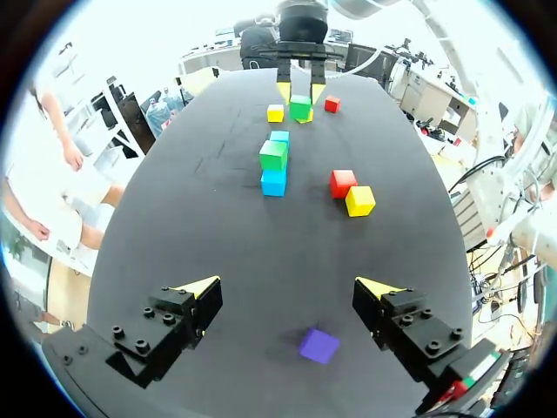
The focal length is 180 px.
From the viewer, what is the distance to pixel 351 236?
9.05 inches

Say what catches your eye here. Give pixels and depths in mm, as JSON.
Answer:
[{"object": "purple cube", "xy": [318, 346], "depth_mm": 139}]

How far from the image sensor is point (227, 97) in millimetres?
451

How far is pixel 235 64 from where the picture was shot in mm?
2318

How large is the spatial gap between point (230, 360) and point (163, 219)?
0.225m

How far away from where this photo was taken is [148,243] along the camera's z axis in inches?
8.74

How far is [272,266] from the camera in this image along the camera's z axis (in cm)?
21.1

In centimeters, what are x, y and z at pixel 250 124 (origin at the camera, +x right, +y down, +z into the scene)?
(-8.0, -19.4, 36.3)

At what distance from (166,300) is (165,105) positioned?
2.210 meters

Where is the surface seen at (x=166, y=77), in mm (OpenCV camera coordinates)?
(-1647, -1860, 1571)

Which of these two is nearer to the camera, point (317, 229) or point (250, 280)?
point (250, 280)

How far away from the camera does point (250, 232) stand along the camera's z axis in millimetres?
234

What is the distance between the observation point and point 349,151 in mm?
314

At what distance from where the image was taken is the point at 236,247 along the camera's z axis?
0.223 meters

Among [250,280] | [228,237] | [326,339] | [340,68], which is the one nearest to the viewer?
[326,339]

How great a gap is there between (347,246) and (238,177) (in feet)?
0.640

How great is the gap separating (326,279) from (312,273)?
0.060 ft

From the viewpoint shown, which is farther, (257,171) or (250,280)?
(257,171)
